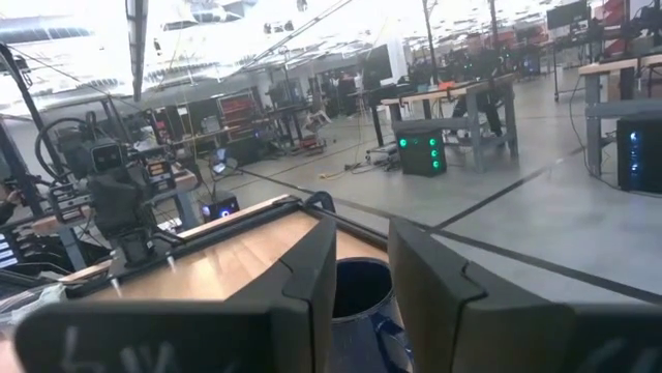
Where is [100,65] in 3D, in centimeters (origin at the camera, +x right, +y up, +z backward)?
(-295.7, 154.1, -423.2)

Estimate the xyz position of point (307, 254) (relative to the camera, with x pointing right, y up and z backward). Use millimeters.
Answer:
(-6, -16, -78)

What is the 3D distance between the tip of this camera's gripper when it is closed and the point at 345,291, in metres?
0.274

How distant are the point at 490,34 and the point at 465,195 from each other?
8.543ft

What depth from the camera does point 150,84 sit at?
477.3 centimetres

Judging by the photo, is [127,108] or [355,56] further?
[355,56]

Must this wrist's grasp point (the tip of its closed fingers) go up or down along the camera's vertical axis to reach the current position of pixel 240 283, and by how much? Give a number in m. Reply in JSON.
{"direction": "down", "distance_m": 0.142}

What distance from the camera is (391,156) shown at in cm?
488.3

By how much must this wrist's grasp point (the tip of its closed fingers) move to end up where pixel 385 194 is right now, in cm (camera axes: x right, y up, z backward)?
(59.1, -6.7, -372.1)

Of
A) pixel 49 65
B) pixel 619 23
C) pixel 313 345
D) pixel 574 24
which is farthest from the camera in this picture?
pixel 49 65

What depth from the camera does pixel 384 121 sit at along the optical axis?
5.343 meters

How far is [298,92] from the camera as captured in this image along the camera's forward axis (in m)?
5.591

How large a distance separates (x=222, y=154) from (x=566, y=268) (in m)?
4.786

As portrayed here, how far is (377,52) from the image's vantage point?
5123mm

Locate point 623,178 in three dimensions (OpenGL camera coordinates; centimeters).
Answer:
(244.8, 6.7, -279.2)

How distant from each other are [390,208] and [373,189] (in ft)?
2.536

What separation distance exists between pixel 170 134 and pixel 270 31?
2.227 metres

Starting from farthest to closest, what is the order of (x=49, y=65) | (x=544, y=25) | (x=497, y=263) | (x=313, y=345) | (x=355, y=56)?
(x=355, y=56)
(x=544, y=25)
(x=49, y=65)
(x=497, y=263)
(x=313, y=345)

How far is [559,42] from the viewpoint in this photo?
4.024 metres

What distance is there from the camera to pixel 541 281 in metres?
1.936

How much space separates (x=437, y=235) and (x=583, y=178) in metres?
1.656

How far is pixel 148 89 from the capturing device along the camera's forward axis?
15.654ft

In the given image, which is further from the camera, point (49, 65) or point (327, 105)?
point (327, 105)

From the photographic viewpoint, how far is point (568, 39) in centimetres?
382.9

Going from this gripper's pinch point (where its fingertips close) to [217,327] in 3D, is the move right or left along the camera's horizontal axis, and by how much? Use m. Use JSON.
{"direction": "left", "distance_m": 0.022}

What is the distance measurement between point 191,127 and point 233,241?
4.900 meters

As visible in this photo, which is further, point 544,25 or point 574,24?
point 544,25
